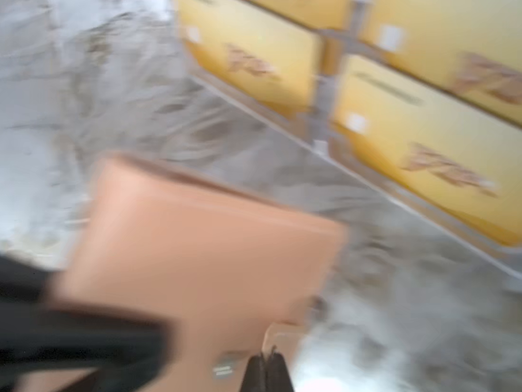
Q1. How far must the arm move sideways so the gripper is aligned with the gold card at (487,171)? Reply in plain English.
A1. Measured left/right from the fingertips, the gold card at (487,171) sits 7.8 centimetres right.

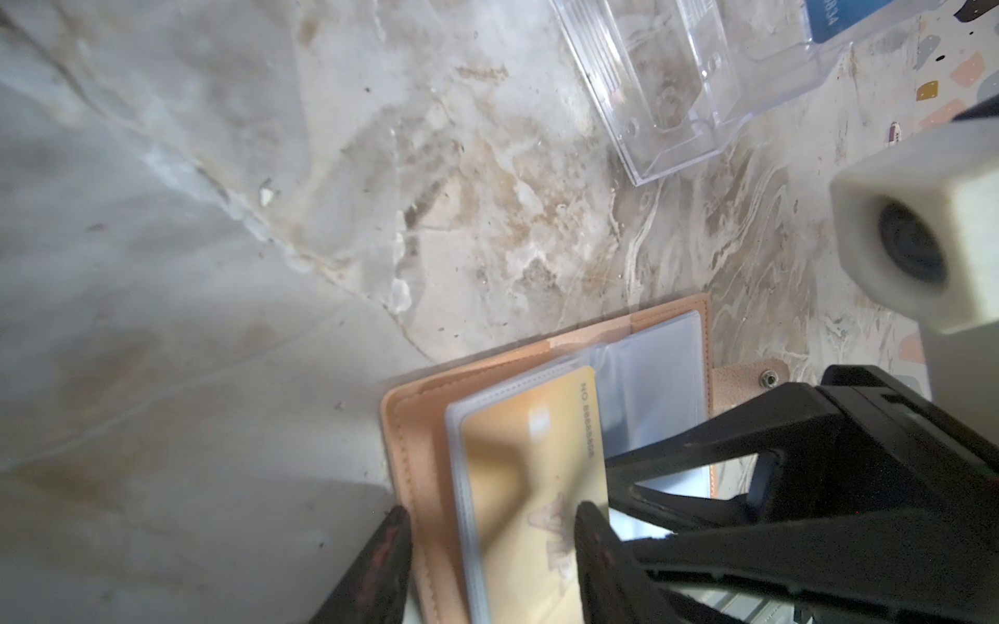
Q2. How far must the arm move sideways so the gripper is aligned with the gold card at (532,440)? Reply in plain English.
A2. Measured left/right from the fingertips, the gold card at (532,440) sits 1.3 centimetres right.

